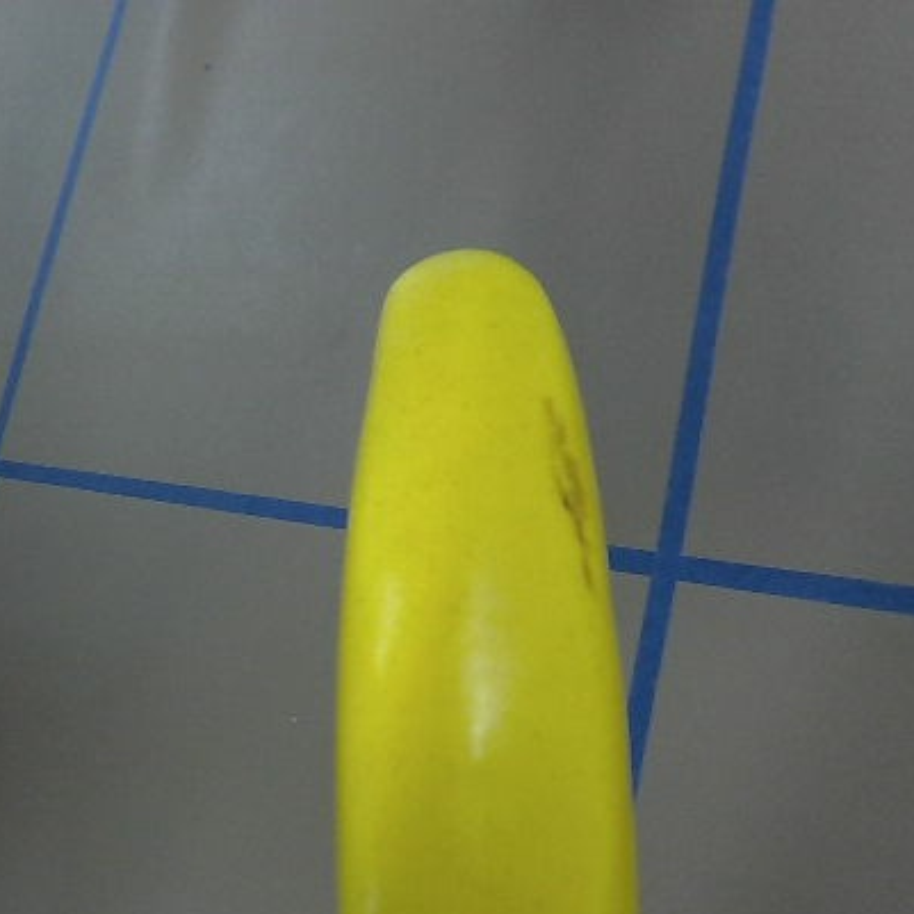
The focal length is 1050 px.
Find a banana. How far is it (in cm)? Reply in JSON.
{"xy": [486, 826], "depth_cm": 12.6}
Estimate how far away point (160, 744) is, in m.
0.51
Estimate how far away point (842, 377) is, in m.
0.39
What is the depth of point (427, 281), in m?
0.18
